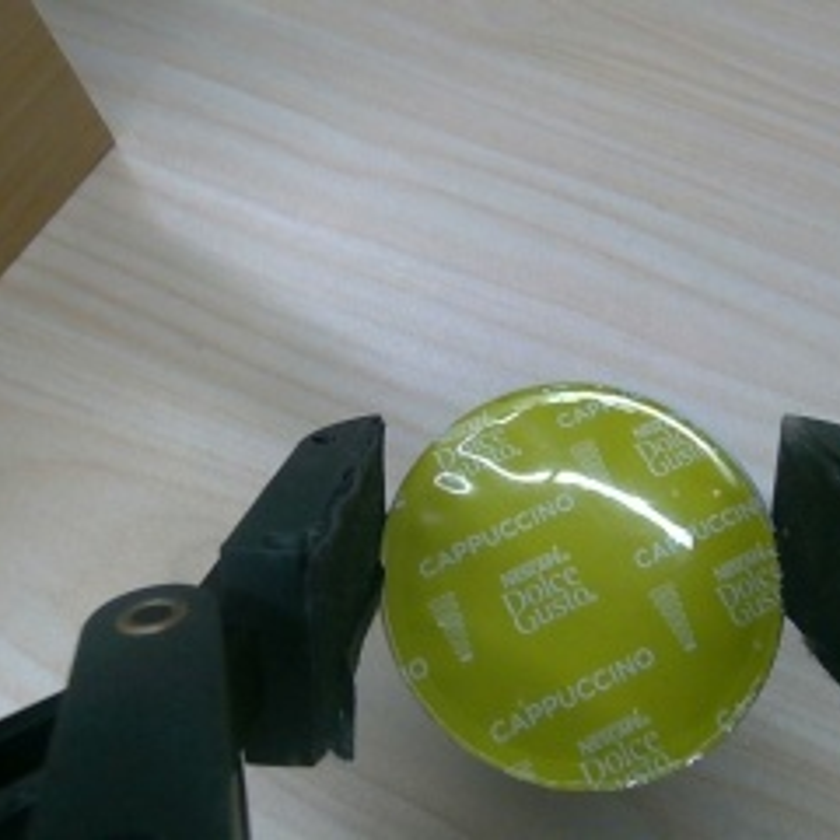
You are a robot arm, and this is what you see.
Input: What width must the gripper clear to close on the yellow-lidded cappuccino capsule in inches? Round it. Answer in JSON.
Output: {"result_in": 2}
